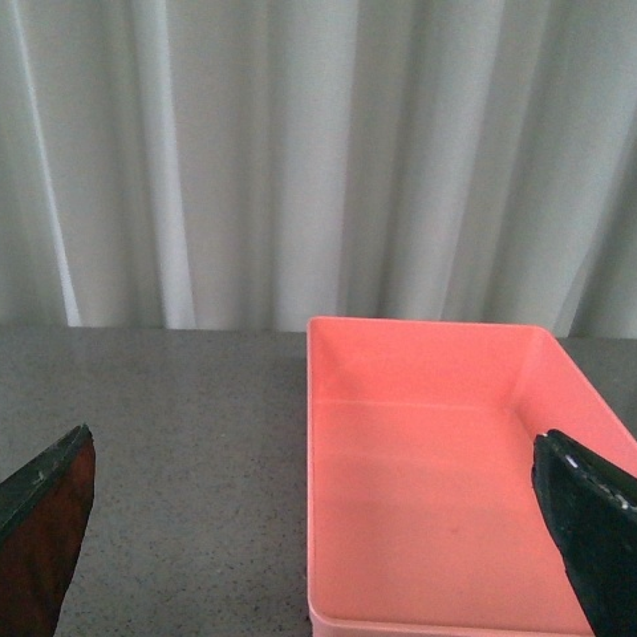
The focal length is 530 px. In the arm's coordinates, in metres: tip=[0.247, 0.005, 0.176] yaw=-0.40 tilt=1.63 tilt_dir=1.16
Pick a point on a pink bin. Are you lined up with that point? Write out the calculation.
Pink bin: at (430, 544)
Where the gripper would land if it went straight down: below the picture
Error right in the picture ≈ 0.122 m
Error up in the picture ≈ 0.219 m
Picture right, in the arm's axes = (cos(yaw), sin(yaw)) = (cos(-0.40), sin(-0.40)) = (0.921, -0.389)
Picture up, in the arm's axes = (-sin(yaw), cos(yaw)) = (0.389, 0.921)
Move = error right × picture right + error up × picture up = 0.122 × (0.921, -0.389) + 0.219 × (0.389, 0.921) = (0.198, 0.154) m
Goal = tip + move = (0.247, 0.005) + (0.198, 0.154) = (0.445, 0.159) m
Length of the move = √(0.198² + 0.154²) = 0.251 m
Lined up (within 0.02 m)? 0.251 ≥ 0.02, so no
